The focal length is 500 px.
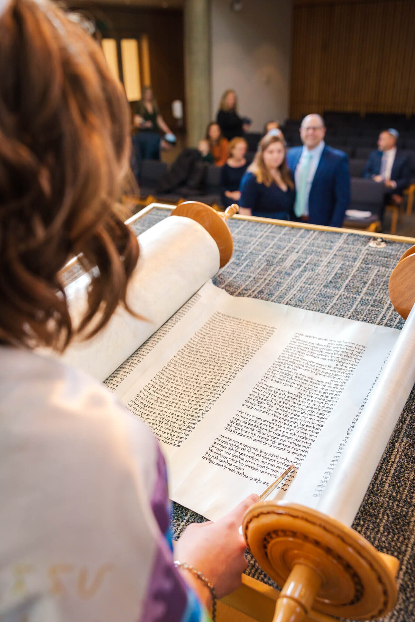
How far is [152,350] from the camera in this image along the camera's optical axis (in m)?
0.85

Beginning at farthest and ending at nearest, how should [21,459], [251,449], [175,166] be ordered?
1. [175,166]
2. [251,449]
3. [21,459]

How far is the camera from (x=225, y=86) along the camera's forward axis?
294 inches

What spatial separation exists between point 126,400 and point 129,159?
18.0 inches

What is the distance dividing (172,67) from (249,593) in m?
10.6

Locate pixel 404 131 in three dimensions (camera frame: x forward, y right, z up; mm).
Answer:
(7418, 2954, 2695)

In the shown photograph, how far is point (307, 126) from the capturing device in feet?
8.97

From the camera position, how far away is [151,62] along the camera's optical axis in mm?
9281

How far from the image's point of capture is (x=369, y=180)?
3957 mm

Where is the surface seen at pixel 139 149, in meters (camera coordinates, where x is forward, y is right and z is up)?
(5.31, -0.73, 1.73)

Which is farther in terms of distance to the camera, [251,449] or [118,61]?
[118,61]

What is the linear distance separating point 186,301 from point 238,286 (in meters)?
0.15

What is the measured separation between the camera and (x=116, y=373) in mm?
795

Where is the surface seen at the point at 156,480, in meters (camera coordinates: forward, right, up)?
(0.33, -0.03, -0.11)

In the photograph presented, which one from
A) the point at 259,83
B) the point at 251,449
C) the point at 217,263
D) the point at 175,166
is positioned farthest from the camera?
the point at 259,83

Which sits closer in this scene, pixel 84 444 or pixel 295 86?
pixel 84 444

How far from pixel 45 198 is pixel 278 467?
471 mm

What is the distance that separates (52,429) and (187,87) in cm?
733

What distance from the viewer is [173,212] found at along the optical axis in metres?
1.09

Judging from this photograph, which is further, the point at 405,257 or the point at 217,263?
the point at 217,263

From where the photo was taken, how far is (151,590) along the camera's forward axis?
30 cm

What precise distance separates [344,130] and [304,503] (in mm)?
7674

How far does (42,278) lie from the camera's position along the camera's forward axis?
0.92 feet
